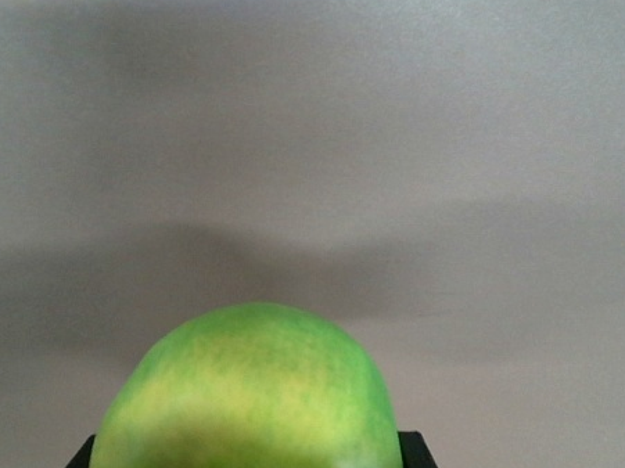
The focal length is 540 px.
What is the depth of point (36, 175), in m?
0.212
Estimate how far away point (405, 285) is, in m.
0.235
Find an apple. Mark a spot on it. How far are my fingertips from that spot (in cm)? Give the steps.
Where the fingertips would meet: pixel (256, 447), depth ≈ 16.4 cm
Apple: pixel (247, 464), depth ≈ 10.7 cm
Forward = object depth - fingertip depth = 10.7 - 16.4 = -5.7 cm
Right of the fingertips ≈ 0.2 cm
Down from the fingertips ≈ -1.7 cm
Straight-line distance = √(forward² + right² + down²) = √((-5.7)² + 0.2² + (-1.7)²) = 6.0 cm
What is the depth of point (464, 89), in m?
0.200
